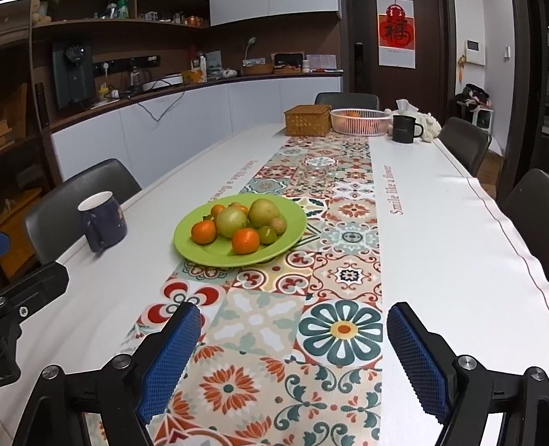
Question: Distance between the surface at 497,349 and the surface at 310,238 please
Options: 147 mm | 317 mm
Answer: 317 mm

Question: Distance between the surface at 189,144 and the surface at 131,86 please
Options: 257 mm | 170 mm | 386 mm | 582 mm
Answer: 582 mm

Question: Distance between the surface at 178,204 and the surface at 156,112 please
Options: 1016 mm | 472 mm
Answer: 1016 mm

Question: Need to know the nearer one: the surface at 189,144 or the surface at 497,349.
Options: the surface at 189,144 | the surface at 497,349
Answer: the surface at 497,349

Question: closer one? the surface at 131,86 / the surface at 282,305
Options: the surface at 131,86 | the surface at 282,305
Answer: the surface at 282,305

